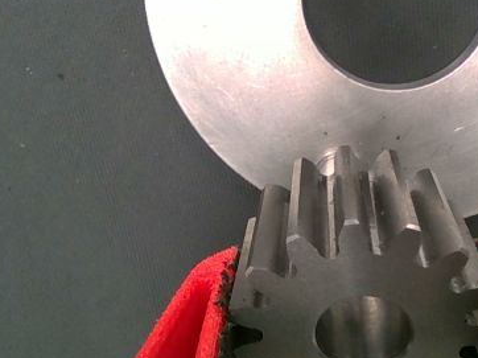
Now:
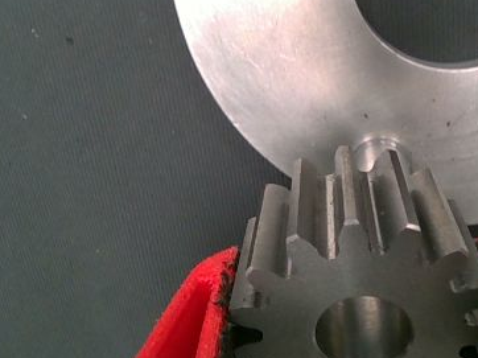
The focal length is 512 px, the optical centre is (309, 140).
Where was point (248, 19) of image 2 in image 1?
[217, 53]
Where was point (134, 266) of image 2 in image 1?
[125, 277]
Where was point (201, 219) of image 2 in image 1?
[185, 232]
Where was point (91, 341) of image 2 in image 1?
[89, 349]
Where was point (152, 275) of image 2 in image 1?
[143, 284]
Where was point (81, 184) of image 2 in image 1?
[75, 204]
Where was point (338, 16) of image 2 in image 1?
[296, 47]
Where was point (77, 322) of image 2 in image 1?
[75, 332]
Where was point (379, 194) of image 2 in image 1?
on the gripper
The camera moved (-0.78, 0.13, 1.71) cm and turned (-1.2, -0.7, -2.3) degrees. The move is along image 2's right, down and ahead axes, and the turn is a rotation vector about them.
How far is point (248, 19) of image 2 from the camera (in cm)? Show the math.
Match in image 1: (217, 53)
Lens distortion: small
With the camera's turn undone = (217, 53) rotated by (1.2, 0.7, 2.3) degrees = (227, 39)
Shift in x = 227 − 248 = -21 px
Pixels from centre = 227 − 309 = -82 px
Depth = (focal length × move right − pixels from centre × move ahead) ÷ shift = (512 × (-0.78) − (-82) × 1.71) ÷ (-21) = (-399.36 − (-140.22)) ÷ (-21) = -259.14 ÷ (-21) = 12.3 cm
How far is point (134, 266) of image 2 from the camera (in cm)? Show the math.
Match in image 1: (125, 277)
Lens distortion: small
With the camera's turn undone = (125, 277) rotated by (1.2, 0.7, 2.3) degrees = (128, 258)
Shift in y = 258 − 266 = -8 px, too small to triangulate
Depth ≈ 16.0 cm
